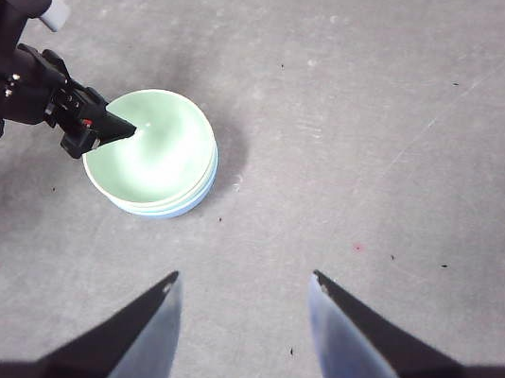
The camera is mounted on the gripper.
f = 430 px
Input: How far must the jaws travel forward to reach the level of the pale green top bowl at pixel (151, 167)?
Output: 14.9 in
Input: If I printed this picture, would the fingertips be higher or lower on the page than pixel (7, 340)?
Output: higher
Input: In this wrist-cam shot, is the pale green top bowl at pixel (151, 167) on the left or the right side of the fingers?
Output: left
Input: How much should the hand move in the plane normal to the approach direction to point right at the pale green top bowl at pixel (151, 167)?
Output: 4.5 in to the left, then 3.1 in down
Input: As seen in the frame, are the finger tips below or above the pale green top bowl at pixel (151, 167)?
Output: below
